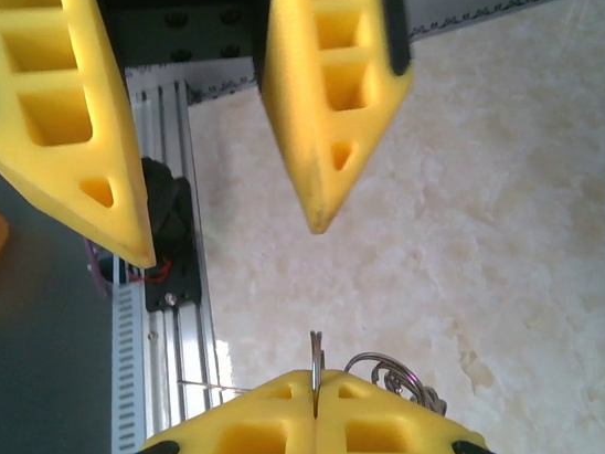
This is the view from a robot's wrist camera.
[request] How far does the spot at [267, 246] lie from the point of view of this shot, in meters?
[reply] approximately 0.572 m
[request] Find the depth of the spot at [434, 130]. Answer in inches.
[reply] approximately 24.3 in
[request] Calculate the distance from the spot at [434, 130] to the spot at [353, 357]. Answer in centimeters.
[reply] approximately 34.0 cm
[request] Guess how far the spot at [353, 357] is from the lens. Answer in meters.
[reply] approximately 0.483 m
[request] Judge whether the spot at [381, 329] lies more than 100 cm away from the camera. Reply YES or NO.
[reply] NO
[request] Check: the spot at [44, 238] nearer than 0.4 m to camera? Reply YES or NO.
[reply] NO
